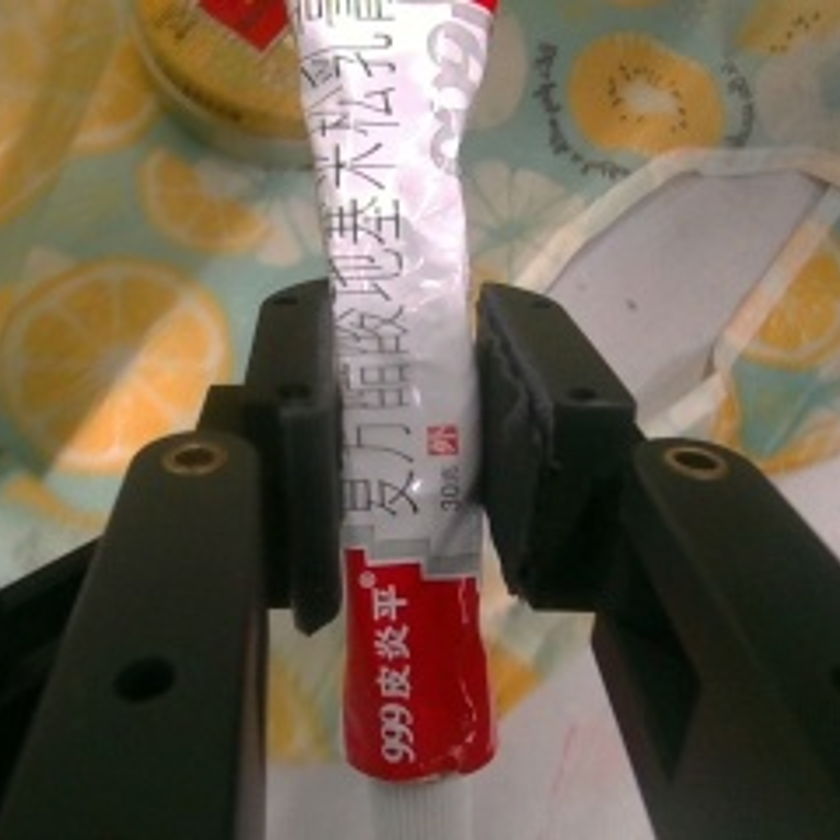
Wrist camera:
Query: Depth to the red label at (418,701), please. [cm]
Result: around 8.9 centimeters
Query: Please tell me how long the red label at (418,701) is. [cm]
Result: around 2.5 centimeters
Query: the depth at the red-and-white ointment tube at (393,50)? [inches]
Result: around 3.3 inches
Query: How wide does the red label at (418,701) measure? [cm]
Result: around 1.7 centimeters
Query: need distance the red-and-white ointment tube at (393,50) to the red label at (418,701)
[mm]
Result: around 74 millimeters
